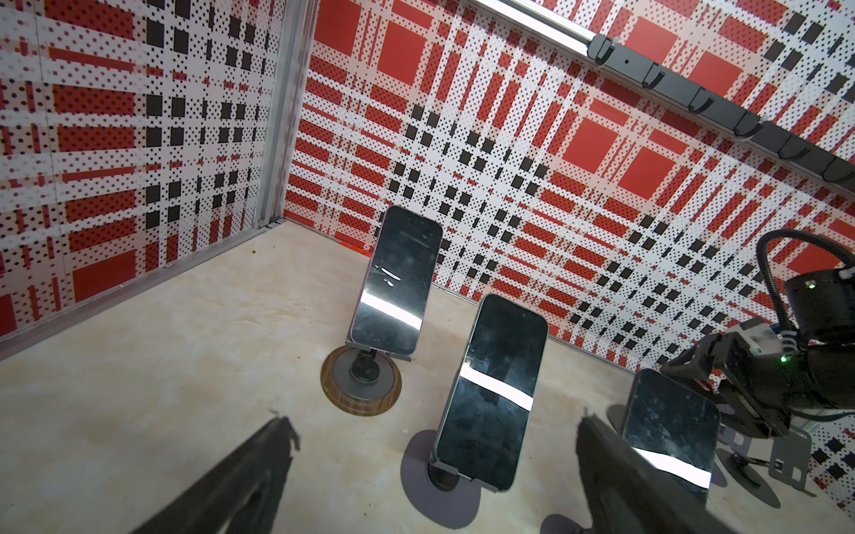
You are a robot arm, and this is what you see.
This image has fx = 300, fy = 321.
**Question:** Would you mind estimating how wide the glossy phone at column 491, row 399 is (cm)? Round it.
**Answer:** approximately 7 centimeters

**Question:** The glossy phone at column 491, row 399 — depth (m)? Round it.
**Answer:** approximately 0.27 meters

